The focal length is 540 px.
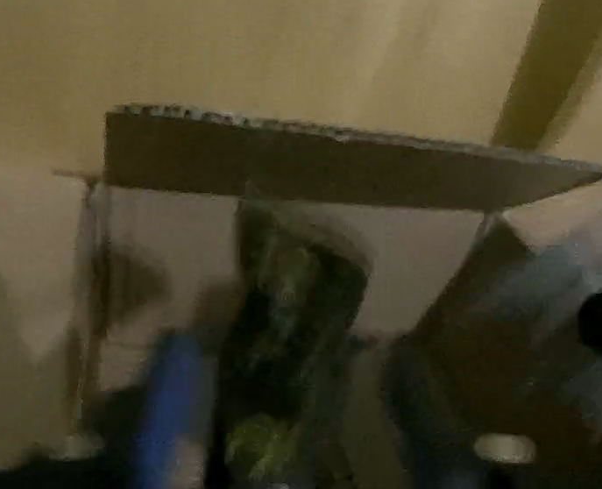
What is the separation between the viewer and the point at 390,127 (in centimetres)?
31.8

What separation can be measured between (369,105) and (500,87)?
0.342 ft

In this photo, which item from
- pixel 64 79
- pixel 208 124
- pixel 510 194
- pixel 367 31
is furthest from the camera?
pixel 510 194

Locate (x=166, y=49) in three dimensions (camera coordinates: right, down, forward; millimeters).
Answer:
(-61, -89, 229)

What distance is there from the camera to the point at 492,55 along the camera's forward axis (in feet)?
1.030

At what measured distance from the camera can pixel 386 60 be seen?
0.283 meters

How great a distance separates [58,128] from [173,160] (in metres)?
0.065

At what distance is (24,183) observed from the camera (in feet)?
0.789

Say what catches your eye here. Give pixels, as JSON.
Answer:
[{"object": "dark green snack pack", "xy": [288, 341]}]

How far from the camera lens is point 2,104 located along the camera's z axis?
0.219 m

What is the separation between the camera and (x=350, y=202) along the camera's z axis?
320 millimetres

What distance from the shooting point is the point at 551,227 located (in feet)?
1.121

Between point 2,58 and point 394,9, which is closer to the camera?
point 2,58

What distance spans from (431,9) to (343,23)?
63mm

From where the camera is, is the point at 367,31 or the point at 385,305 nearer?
the point at 367,31

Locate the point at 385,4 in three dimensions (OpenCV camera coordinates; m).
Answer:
(0.043, -0.121, 0.252)

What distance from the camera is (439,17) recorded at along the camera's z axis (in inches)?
11.13

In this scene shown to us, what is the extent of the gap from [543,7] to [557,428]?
26.4 cm
